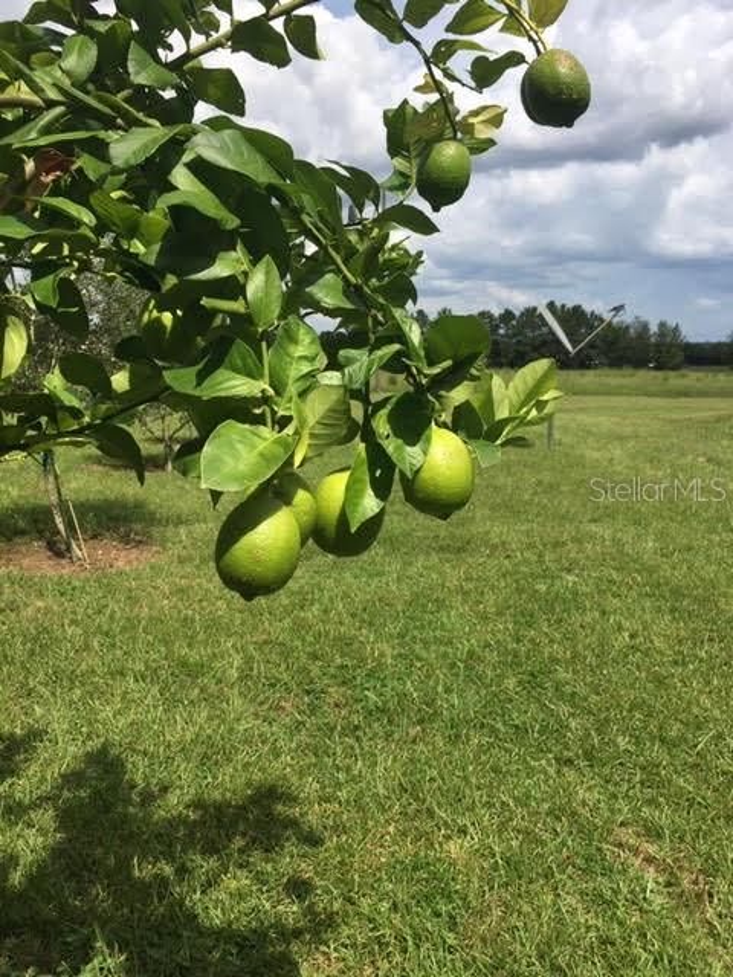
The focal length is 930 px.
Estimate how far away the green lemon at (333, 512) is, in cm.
99.9
